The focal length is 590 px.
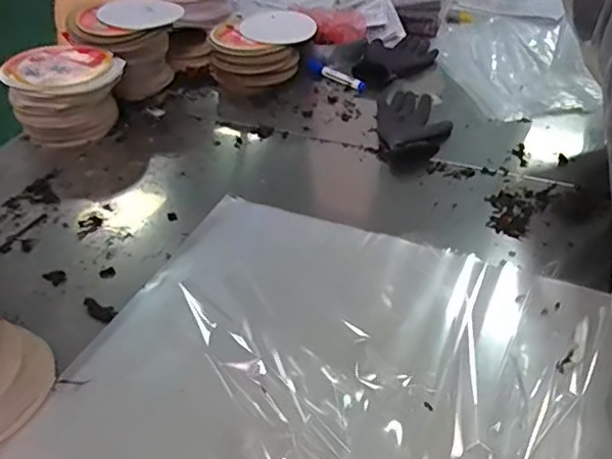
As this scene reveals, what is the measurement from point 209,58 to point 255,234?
0.47 meters

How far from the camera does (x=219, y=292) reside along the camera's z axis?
0.68m

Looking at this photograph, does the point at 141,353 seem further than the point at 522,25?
No

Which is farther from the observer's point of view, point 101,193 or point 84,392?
point 101,193

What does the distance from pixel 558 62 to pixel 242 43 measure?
595mm

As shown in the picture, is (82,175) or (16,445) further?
(82,175)

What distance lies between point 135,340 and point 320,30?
711mm

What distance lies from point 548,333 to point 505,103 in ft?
1.68

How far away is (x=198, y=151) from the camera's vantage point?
0.93 metres

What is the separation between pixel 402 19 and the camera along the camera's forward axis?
122.0cm

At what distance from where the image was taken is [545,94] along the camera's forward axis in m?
1.03

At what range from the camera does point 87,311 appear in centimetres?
67.7

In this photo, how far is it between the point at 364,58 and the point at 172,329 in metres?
0.71

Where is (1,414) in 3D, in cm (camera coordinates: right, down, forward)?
(-26.9, 16.5, 54.1)

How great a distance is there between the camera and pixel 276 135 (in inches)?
37.87

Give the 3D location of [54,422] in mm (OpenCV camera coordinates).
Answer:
(-233, 181, 563)

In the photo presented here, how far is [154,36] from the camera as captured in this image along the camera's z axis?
39.27 inches

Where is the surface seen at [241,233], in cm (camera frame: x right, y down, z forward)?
(-7.8, 0.6, 74.0)

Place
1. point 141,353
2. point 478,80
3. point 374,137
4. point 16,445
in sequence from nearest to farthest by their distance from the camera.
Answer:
point 16,445, point 141,353, point 374,137, point 478,80

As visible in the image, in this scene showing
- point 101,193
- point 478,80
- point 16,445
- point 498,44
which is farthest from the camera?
point 498,44

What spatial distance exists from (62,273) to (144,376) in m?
0.19

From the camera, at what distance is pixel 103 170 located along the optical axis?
87.9 centimetres

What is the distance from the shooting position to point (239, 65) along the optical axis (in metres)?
1.04
